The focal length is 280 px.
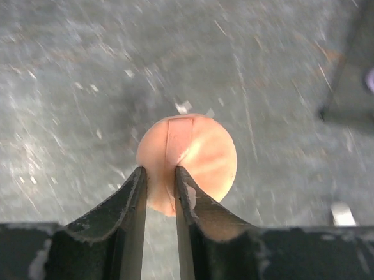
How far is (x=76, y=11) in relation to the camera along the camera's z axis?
0.568ft

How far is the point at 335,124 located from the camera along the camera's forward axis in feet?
0.824

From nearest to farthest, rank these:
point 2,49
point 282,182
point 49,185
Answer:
point 2,49
point 49,185
point 282,182

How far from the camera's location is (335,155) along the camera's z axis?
0.257 m

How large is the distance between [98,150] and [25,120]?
5.2 centimetres

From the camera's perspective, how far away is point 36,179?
7.25 inches

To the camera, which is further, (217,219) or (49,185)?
(49,185)

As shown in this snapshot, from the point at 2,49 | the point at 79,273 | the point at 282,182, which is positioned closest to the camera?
the point at 79,273

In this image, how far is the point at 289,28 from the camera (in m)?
0.221

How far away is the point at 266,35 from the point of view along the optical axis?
0.216m

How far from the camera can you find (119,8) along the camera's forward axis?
0.593 feet

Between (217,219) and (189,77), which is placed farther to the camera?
(189,77)

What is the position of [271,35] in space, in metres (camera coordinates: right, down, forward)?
(0.064, -0.081, 0.217)

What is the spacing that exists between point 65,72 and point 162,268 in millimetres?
171

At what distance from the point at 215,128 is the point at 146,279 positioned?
0.494ft

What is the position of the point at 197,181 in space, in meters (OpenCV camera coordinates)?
(0.005, 0.021, 0.143)

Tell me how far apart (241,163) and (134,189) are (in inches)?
5.49

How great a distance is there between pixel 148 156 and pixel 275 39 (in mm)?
146

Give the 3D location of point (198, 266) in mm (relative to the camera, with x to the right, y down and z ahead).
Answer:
(3, 32, 69)

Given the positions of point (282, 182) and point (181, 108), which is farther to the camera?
point (282, 182)

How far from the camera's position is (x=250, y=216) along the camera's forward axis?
0.242 meters

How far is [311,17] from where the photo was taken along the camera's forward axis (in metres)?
0.225

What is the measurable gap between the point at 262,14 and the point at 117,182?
16.7 centimetres
